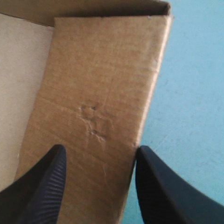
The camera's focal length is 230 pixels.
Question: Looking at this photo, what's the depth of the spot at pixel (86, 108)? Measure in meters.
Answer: Approximately 0.15m

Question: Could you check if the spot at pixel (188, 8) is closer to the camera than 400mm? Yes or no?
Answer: Yes

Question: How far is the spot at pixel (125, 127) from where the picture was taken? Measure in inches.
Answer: Approximately 5in

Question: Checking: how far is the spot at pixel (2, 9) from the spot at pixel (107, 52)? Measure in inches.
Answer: Approximately 5in

